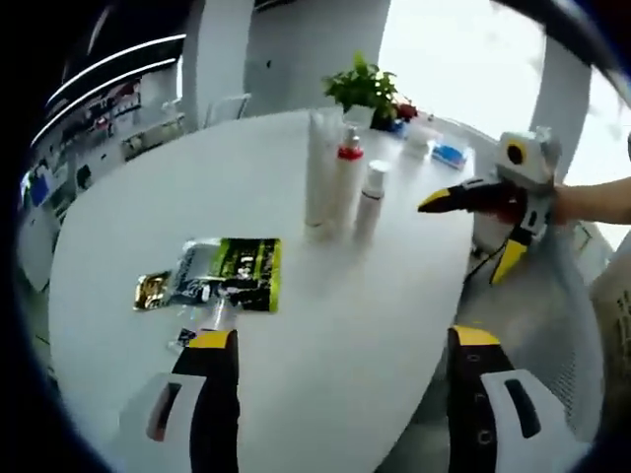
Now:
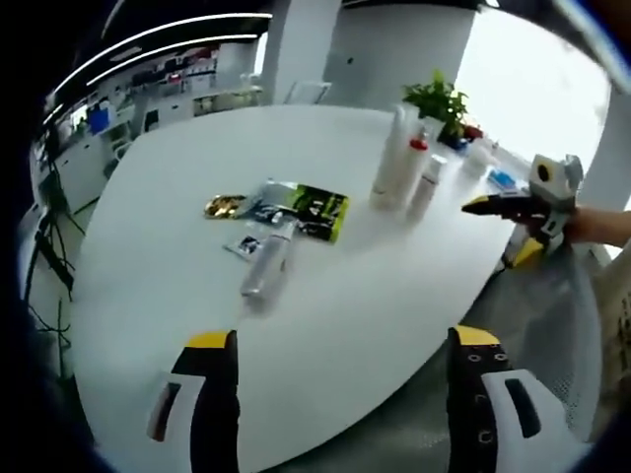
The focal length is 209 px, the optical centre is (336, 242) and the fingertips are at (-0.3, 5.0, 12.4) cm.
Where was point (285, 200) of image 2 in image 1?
[210, 267]
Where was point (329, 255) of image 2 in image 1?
[275, 325]
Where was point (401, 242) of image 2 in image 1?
[356, 276]
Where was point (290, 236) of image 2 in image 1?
[222, 322]
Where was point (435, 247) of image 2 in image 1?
[395, 269]
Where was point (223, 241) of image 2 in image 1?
[163, 337]
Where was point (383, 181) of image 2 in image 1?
[315, 213]
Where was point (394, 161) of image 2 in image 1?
[324, 183]
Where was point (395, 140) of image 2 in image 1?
[319, 159]
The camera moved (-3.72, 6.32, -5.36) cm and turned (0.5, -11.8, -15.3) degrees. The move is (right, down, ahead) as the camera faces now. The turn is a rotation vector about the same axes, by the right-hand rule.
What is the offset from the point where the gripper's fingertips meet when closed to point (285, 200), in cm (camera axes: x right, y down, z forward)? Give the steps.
In image 1: (210, 267)
Lens distortion: significant, but it mostly cancels in the depth
With the camera's turn undone = (210, 267) rotated by (-0.5, 11.8, 15.3) degrees = (260, 241)
Parallax in y = 241 - 200 = 41 px
Pixels from centre = 241 - 242 = -1 px
Depth = (focal length · move down - pixels from centre · move ahead) / parallax = (209 · 6.32 - (-1) · (-5.36)) / 41 = (1320.88 - 5.36) / 41 = 1315.52 / 41 = 32.1 cm
Right of the camera ≈ -8.0 cm
Down from the camera ≈ -6.6 cm
Offset = (right, down, depth) - fingertips = (-8.0, -6.6, 32.1) - (-0.3, 5.0, 12.4) = (-7.7, -11.6, 19.7) cm
Is that point where the fingertips would close? no
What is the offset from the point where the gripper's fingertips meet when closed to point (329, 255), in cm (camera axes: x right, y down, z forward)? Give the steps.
In image 1: (275, 325)
Lens distortion: too large to triangulate
Depth by eye ≈ 27.0 cm
Right of the camera = (x - centre x) · depth / focal length = (329 - 336) · 27.0 / 209 = -0.9 cm
Down from the camera = (y - centre y) · depth / focal length = (255 - 242) · 27.0 / 209 = 1.7 cm
Offset = (right, down, depth) - fingertips = (-0.9, 1.7, 27.0) - (-0.3, 5.0, 12.4) = (-0.6, -3.3, 14.6) cm
Is that point where the fingertips would close? no
